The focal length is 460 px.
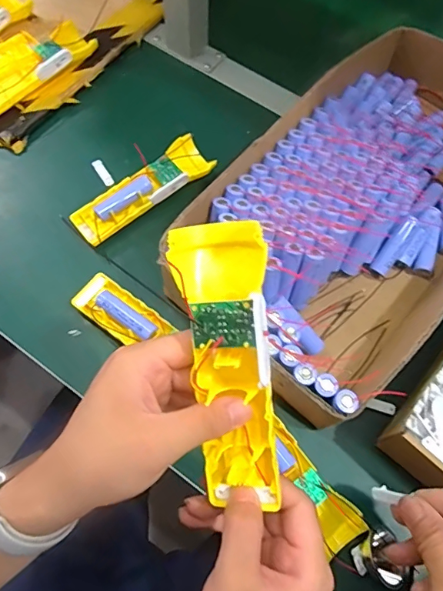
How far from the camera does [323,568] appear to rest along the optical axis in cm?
24.9

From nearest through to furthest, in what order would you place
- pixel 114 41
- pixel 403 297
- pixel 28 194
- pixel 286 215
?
1. pixel 286 215
2. pixel 403 297
3. pixel 28 194
4. pixel 114 41

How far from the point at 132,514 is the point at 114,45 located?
0.579 m

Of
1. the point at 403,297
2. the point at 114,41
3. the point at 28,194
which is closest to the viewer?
the point at 403,297

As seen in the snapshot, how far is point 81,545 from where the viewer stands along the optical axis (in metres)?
0.509

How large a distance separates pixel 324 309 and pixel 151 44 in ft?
1.409

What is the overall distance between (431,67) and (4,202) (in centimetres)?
52.5

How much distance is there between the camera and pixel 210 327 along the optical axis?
24.2 cm

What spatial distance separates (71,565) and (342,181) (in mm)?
495

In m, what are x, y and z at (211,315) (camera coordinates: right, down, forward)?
(-0.005, 0.011, 0.240)

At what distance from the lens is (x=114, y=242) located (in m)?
0.488

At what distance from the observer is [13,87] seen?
523mm

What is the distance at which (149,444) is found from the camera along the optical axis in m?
0.236

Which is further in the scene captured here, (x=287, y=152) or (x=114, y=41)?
(x=114, y=41)

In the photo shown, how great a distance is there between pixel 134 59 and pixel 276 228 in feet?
1.118

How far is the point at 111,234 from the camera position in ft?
1.601

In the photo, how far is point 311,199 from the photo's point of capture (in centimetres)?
44.1

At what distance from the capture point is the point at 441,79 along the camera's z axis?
1.806 feet

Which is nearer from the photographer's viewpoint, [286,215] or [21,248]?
[286,215]

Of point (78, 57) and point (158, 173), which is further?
point (78, 57)

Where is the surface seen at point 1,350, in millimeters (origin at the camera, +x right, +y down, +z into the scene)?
(-576, 144, 1196)

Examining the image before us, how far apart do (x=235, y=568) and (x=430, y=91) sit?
57.0 centimetres

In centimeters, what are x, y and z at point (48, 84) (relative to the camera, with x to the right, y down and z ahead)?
(-20.9, -25.6, 55.5)
